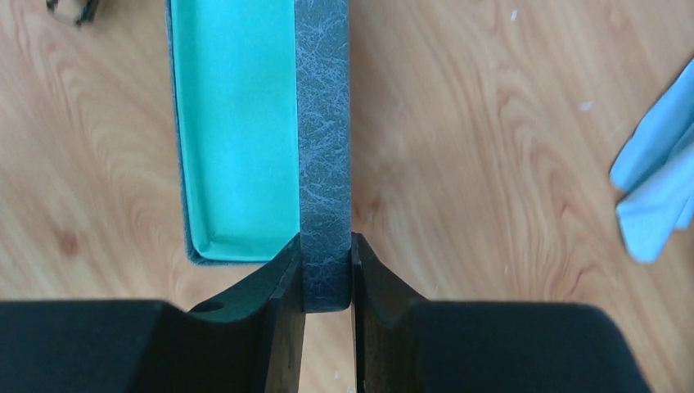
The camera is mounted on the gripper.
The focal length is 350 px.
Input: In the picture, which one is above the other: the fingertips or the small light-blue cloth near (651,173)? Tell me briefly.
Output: In the picture, the small light-blue cloth near (651,173) is above the fingertips.
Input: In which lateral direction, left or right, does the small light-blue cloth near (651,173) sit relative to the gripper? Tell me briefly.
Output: My answer: right.
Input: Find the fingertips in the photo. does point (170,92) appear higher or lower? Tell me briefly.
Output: Point (170,92) is higher in the photo.
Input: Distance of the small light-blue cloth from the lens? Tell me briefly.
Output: Roughly 0.196 metres from the viewpoint.
